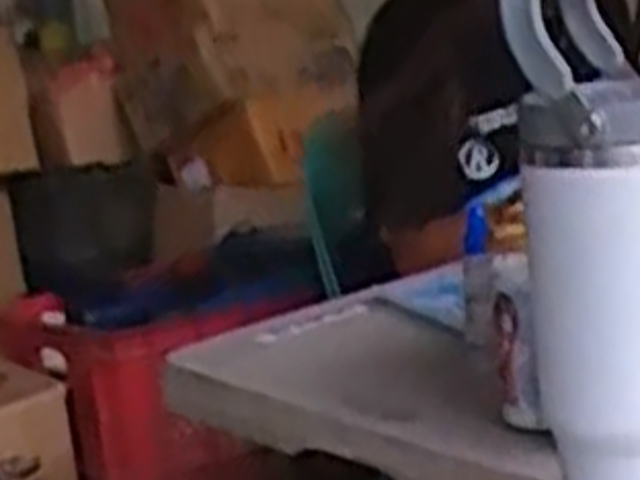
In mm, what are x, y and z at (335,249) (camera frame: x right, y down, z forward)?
(20, 12, 2001)

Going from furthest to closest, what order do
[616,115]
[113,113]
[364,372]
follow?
[113,113] > [364,372] > [616,115]

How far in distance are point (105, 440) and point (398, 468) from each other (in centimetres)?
104.7

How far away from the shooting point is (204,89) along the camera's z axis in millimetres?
2879

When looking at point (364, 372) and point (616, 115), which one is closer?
point (616, 115)

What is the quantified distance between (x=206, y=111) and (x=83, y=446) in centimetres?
93.6

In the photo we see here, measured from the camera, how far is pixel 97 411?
2083 mm

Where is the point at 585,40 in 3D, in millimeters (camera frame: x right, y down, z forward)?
(139, -105, 791)

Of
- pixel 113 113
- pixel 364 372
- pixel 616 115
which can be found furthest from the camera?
pixel 113 113

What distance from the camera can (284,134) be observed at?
2885 millimetres

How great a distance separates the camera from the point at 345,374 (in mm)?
1458

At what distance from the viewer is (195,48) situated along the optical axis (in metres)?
2.90

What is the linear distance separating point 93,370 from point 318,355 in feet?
2.33

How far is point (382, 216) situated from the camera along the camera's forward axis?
6.397ft

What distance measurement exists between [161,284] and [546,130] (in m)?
1.63

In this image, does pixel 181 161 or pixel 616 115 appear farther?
pixel 181 161

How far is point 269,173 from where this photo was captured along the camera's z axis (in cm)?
279.5

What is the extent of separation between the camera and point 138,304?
233.3cm

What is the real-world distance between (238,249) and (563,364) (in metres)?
1.60

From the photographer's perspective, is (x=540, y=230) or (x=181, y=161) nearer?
(x=540, y=230)

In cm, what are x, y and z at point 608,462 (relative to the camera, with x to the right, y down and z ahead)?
(15.0, 11.6, 78.1)

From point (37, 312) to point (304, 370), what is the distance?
0.96 m

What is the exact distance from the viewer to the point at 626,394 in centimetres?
77.0
